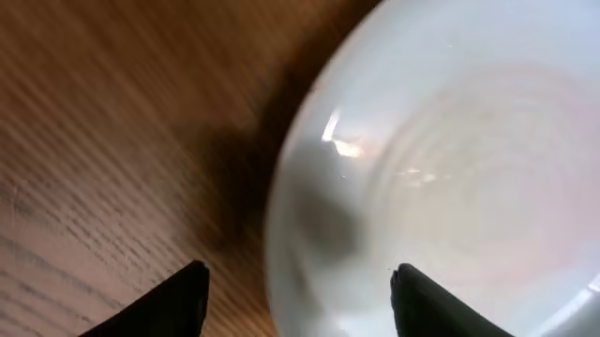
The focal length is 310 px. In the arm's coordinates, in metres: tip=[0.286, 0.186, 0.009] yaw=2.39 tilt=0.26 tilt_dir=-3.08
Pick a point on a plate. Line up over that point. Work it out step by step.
Plate: pixel (438, 174)
Spot straight below the gripper: (292, 253)
Gap right in the picture ≈ 0.055 m
Gap up in the picture ≈ 0.026 m
Picture right, in the arm's axes = (cos(yaw), sin(yaw)) = (cos(2.39), sin(2.39)) = (-0.731, 0.683)
Picture up, in the arm's axes = (-sin(yaw), cos(yaw)) = (-0.683, -0.731)
Move = gap right · picture right + gap up · picture up = 0.055 · (-0.731, 0.683) + 0.026 · (-0.683, -0.731) = (-0.058, 0.019) m
New position = tip + move = (0.286, 0.186) + (-0.058, 0.019) = (0.228, 0.205) m
Distance to move = √((-0.058)² + 0.019²) = 0.061 m
Lined up to begin with (within 0.02 m)? 0.061 ≥ 0.02, so no
